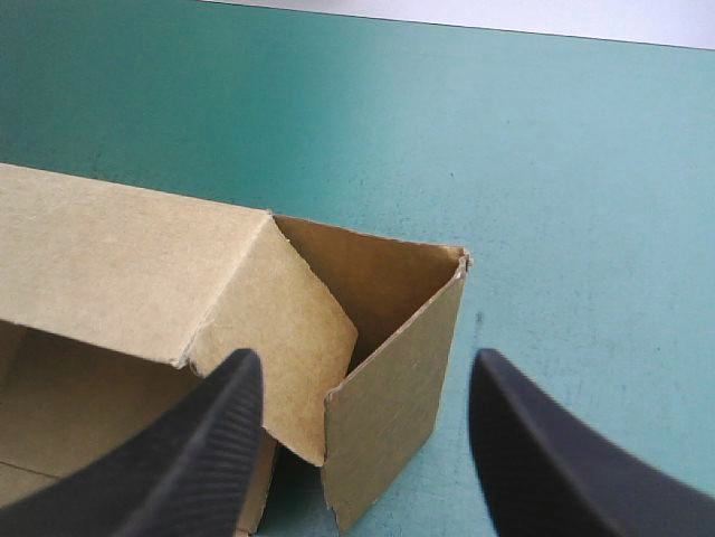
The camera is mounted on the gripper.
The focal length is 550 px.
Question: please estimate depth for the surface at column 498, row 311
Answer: 44.1 cm

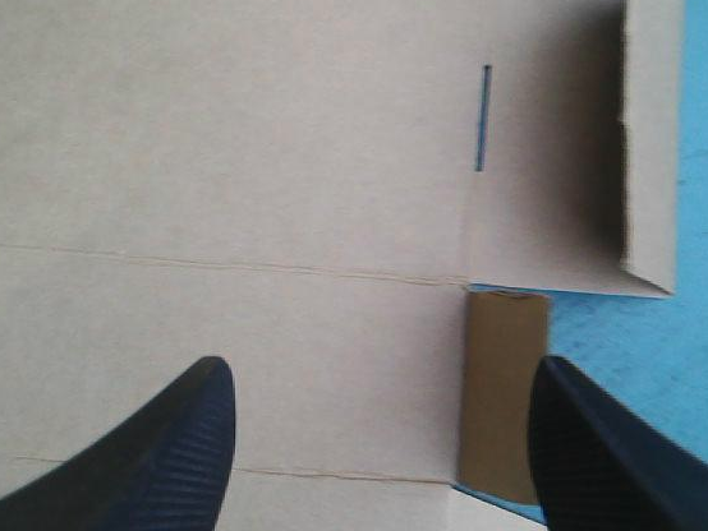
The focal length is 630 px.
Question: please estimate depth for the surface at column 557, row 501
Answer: 10.7 cm

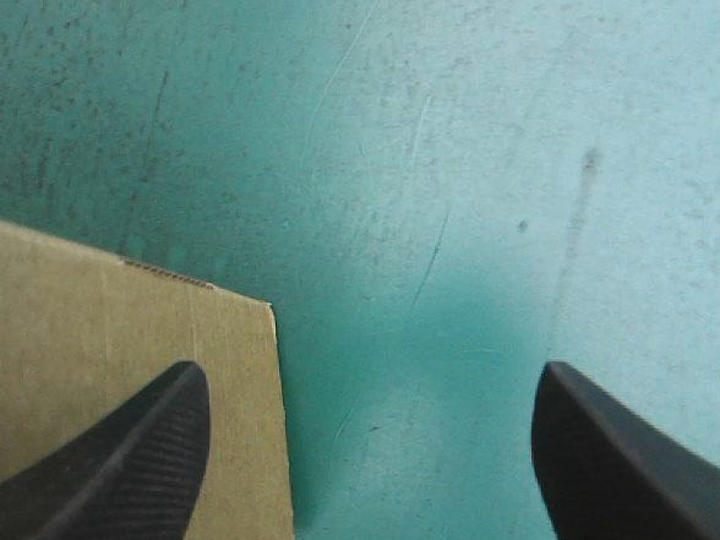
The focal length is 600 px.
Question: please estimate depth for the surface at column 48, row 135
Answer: 29.0 cm

